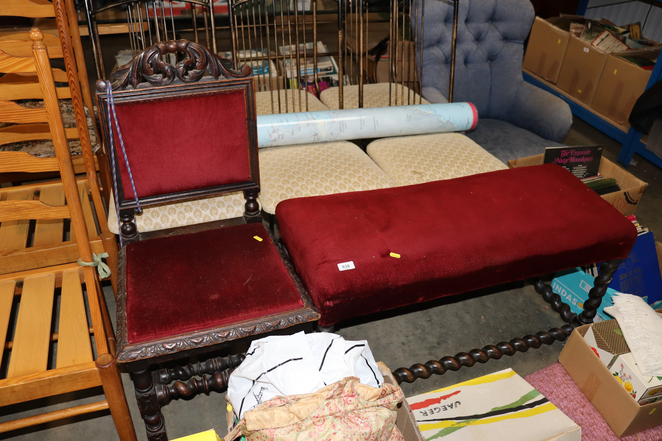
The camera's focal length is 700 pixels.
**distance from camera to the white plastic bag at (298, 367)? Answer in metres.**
1.568

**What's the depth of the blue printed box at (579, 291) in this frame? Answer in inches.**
87.9

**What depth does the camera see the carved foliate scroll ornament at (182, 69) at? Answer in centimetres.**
171.6

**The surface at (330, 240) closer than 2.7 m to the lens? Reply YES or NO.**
YES

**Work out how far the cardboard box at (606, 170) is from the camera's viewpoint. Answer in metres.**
2.540

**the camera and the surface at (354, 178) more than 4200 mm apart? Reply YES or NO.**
NO

